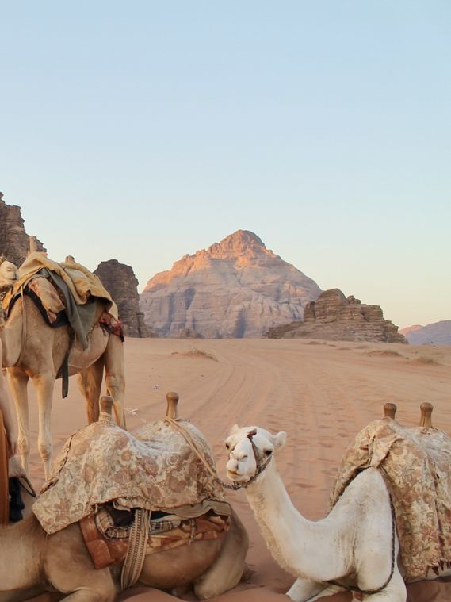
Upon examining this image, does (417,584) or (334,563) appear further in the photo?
(417,584)

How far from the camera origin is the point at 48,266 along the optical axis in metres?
5.97

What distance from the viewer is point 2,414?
11.0 feet

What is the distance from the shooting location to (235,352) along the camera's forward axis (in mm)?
33156

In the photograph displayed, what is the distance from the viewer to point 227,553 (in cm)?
339

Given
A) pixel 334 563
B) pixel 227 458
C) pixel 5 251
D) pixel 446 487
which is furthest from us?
pixel 5 251

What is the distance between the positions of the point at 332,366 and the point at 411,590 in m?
18.6

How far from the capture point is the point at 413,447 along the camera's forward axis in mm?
3477

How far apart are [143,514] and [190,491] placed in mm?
316

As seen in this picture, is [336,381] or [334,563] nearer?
[334,563]

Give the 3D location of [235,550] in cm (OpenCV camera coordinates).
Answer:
(6, 140, 343)

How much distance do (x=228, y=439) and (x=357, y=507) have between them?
38.6 inches

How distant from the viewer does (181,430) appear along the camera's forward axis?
3.53 meters

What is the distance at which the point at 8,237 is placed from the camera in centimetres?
3494

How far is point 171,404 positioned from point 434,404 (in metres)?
9.52

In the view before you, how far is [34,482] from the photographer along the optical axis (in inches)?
220

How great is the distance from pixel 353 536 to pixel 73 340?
11.9 feet

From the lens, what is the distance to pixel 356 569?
309 cm

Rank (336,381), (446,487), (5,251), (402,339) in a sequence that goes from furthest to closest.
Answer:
1. (402,339)
2. (5,251)
3. (336,381)
4. (446,487)

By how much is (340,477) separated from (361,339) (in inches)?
1988

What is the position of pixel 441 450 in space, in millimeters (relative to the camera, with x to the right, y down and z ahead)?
(1347, 928, 3799)

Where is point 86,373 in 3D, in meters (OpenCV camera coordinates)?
(-1.56, 0.81, 6.87)

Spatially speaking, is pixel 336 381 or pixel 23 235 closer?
pixel 336 381
